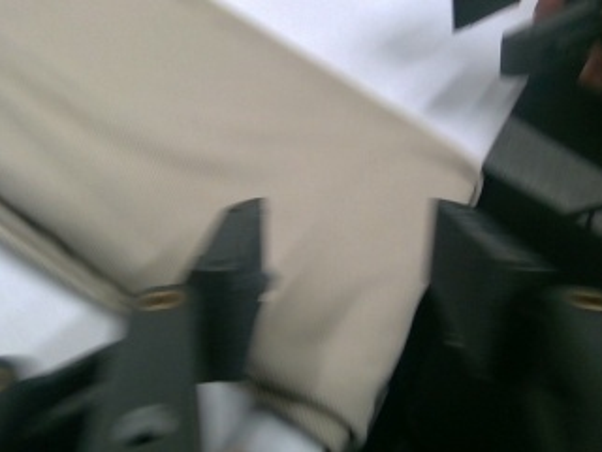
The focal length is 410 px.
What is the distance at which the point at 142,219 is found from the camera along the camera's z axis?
0.146 m

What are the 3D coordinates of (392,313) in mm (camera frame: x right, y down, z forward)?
(34, 32, 151)

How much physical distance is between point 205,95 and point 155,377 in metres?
0.166

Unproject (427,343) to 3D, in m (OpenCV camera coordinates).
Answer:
(0.046, 0.043, 0.148)

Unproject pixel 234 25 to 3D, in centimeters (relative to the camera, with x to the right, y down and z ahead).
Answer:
(-3.9, -11.7, 23.9)

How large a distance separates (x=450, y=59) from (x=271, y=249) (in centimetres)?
21.7

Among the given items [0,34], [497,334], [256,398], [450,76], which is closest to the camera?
[497,334]

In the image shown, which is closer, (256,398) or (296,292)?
(256,398)

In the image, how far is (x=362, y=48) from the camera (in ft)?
0.866

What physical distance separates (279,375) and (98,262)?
0.069 m

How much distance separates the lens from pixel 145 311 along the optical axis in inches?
2.55

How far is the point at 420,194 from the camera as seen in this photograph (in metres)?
0.190

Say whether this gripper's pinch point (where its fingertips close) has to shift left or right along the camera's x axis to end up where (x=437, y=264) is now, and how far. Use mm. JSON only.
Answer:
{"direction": "right", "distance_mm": 23}

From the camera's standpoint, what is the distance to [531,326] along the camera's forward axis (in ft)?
0.239

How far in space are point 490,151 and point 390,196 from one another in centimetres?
8.6

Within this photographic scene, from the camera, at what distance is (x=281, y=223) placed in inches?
6.34

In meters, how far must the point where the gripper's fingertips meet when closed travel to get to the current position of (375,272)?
0.053

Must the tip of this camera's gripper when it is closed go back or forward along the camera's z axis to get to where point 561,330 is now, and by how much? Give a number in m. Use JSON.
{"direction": "back", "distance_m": 0.050}

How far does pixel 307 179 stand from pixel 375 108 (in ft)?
0.239

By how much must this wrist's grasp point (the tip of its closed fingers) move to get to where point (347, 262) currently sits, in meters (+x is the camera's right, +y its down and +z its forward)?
(0.006, 0.012, 0.046)

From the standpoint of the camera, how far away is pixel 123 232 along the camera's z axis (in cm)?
14.1

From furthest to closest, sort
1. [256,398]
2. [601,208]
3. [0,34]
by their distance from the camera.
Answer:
[601,208], [0,34], [256,398]

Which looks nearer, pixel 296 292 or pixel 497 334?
pixel 497 334

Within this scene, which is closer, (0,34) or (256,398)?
(256,398)

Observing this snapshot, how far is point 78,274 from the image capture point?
0.130m

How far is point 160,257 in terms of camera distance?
0.457 feet

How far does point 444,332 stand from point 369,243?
0.144 ft
